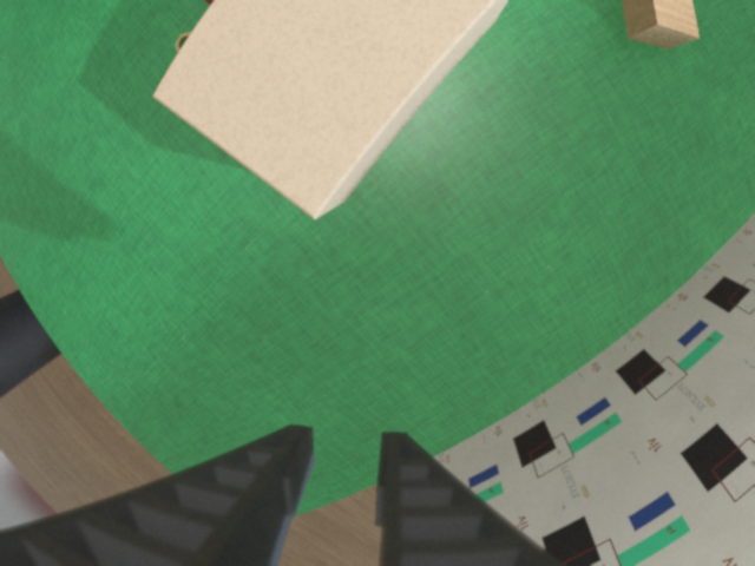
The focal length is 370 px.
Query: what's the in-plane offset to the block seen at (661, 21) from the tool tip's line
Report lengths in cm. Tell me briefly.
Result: Jog 11.4 centimeters to the right and 13.7 centimeters up.
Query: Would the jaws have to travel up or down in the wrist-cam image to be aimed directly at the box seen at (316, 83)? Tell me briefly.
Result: Go up.
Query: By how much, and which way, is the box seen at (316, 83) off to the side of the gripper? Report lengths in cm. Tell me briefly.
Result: Close to 0.9 centimeters to the left.
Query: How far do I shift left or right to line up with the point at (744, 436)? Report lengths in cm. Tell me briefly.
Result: It comes to 33.3 centimeters to the right.
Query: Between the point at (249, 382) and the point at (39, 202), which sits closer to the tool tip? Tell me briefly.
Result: I'd say the point at (249, 382).
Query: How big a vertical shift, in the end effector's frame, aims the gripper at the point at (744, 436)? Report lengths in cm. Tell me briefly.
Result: Estimate: 11.3 centimeters down.
